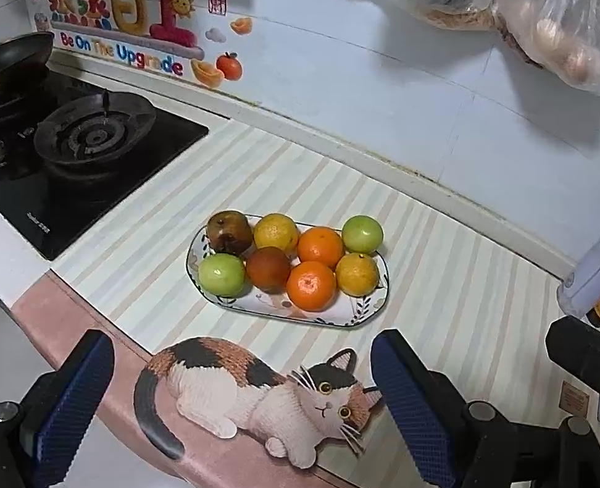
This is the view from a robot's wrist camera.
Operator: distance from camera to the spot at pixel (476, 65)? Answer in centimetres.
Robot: Roughly 46.4 cm.
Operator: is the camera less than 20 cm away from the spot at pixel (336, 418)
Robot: No.
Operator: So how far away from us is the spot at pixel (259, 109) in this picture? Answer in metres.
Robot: The spot at pixel (259, 109) sits about 0.711 m away.
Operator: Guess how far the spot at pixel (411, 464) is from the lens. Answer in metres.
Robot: It's roughly 0.387 m from the lens.
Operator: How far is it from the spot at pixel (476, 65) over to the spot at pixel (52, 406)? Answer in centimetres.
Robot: roughly 58.6 cm
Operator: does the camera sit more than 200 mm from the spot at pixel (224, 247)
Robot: Yes.
